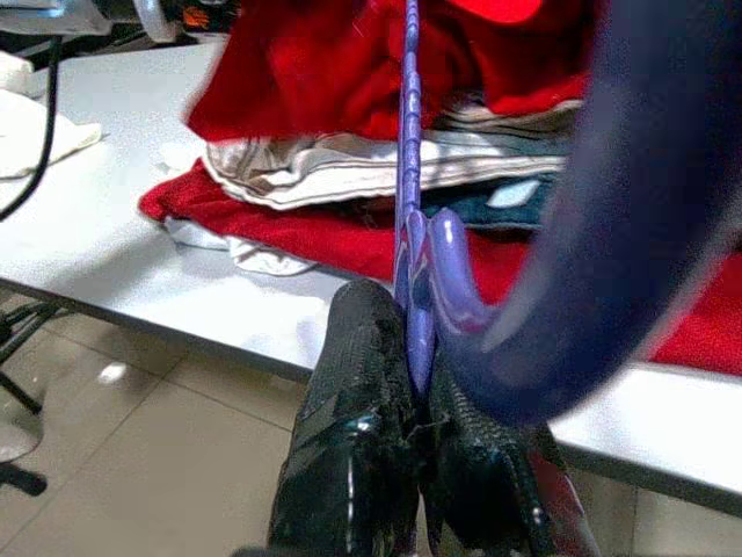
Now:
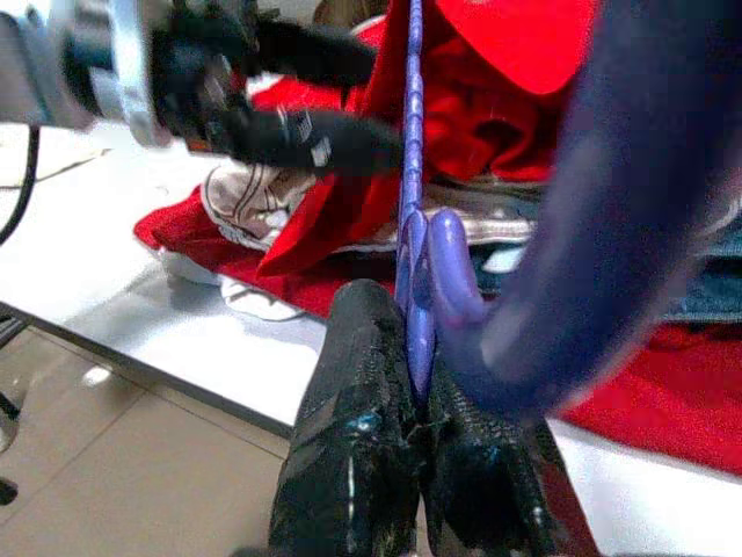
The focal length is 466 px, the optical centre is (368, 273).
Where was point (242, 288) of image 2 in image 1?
[250, 247]
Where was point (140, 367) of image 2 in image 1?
[157, 329]
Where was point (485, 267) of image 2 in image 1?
[490, 204]
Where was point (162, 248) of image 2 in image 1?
[169, 218]
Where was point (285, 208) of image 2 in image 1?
[287, 168]
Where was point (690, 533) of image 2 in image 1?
[706, 433]
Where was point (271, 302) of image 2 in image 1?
[280, 258]
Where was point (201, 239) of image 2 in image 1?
[207, 201]
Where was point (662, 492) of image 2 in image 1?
[677, 399]
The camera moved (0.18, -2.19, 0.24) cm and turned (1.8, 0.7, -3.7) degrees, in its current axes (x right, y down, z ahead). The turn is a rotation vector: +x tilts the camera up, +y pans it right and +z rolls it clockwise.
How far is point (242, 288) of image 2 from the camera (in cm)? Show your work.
Same point in image 1: (250, 247)
Lens distortion: small
Without the rotation = (250, 247) rotated by (-1.8, -0.7, 3.7) degrees = (246, 254)
Disparity in y = 254 - 288 = -34 px
Pixels from centre = 254 - 273 = -19 px
Depth = (focal length * move down - pixels from centre * move ahead) / disparity = (466 * (-2.19) - (-19) * 0.24) / (-34) = (-1020.54 - (-4.56)) / (-34) = -1015.98 / (-34) = 29.9 cm
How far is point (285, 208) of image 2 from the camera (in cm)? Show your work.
Same point in image 1: (287, 168)
Lens distortion: small
Without the rotation = (287, 168) rotated by (-1.8, -0.7, 3.7) degrees = (288, 178)
Disparity in y = 178 - 208 = -30 px
Pixels from centre = 178 - 273 = -95 px
Depth = (focal length * move down - pixels from centre * move ahead) / disparity = (466 * (-2.19) - (-95) * 0.24) / (-30) = (-1020.54 - (-22.8)) / (-30) = -997.74 / (-30) = 33.3 cm
